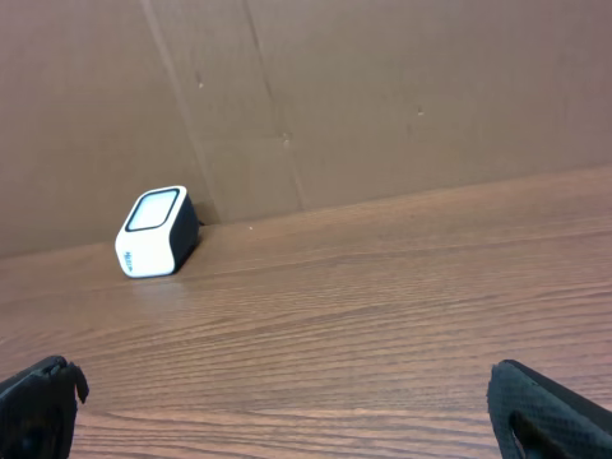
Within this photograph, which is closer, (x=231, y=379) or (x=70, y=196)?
(x=231, y=379)

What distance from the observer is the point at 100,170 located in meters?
0.706

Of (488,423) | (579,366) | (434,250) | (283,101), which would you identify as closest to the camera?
(488,423)

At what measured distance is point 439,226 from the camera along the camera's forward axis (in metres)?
0.515

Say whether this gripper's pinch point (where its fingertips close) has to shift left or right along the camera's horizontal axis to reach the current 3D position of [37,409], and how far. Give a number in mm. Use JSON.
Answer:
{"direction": "left", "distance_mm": 50}

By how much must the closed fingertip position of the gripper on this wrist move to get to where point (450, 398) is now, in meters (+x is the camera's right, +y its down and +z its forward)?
(0.106, 0.086, 0.202)

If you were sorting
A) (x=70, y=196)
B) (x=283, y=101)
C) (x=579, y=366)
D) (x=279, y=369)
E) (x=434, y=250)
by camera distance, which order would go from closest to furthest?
(x=579, y=366)
(x=279, y=369)
(x=434, y=250)
(x=283, y=101)
(x=70, y=196)

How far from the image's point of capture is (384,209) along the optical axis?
0.597 m

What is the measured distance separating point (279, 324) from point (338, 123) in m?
0.311

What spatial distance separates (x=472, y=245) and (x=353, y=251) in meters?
0.135

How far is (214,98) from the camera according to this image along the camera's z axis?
23.91 inches

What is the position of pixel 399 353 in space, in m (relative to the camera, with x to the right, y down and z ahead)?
(0.078, 0.103, 0.346)

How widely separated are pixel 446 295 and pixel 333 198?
28.8cm

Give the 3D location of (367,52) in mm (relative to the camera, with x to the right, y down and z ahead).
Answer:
(81, -231, 541)

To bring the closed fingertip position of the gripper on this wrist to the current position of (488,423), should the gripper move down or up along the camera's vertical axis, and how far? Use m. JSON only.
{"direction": "down", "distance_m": 0.093}

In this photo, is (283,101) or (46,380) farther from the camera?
(283,101)

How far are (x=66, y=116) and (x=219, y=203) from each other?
292 mm

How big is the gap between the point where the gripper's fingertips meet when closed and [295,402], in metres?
0.253

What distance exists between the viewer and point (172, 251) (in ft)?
1.855

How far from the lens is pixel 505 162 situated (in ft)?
1.885

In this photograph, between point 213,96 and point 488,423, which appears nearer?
point 488,423

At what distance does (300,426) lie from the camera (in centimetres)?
30.6

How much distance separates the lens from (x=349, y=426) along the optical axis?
29.6 centimetres

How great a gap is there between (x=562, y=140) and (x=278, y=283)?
0.415m

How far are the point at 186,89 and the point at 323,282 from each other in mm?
361

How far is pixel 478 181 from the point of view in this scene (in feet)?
1.948

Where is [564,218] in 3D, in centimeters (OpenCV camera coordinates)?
(28.7, -1.2, 46.6)
